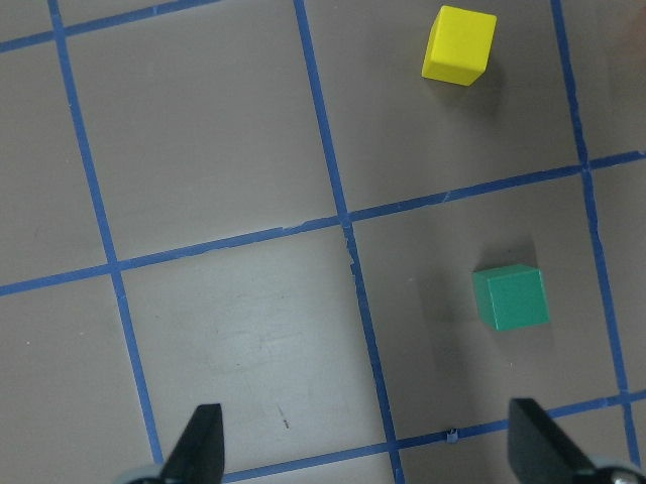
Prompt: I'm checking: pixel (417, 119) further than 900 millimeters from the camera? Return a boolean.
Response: False

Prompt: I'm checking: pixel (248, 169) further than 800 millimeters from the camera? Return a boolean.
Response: False

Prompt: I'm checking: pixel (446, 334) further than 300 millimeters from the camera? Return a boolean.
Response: True

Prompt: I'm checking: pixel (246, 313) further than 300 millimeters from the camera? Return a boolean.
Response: True

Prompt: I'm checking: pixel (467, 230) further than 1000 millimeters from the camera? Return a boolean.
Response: False

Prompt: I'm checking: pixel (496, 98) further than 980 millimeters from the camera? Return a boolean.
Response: False

